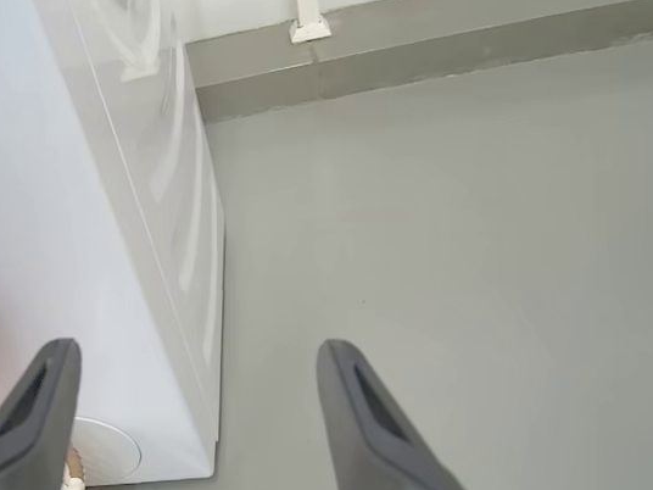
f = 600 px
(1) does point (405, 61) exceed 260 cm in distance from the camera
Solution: no
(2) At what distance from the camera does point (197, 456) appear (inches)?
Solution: 20.0 in
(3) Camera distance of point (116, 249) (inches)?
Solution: 14.4 in
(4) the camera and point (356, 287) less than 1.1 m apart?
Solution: yes
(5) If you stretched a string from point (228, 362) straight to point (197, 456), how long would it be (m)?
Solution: 0.175 m
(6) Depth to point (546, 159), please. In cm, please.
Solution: 93.9 cm
